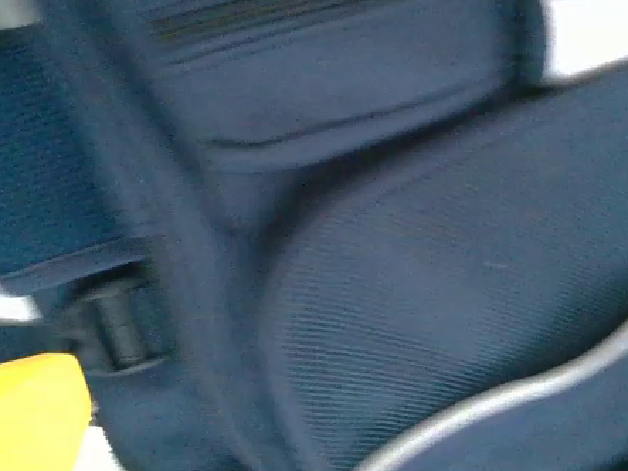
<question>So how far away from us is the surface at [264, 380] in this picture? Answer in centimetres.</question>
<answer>Approx. 18 cm.</answer>
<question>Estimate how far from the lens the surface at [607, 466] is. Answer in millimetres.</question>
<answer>Approx. 249 mm.</answer>
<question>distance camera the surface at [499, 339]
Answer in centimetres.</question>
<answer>Approx. 21 cm.</answer>
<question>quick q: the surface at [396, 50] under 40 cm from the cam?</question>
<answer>Yes.</answer>
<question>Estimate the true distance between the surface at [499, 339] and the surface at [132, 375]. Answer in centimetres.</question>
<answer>Approx. 13 cm.</answer>
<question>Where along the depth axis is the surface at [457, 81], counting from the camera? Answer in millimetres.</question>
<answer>Approx. 180 mm.</answer>
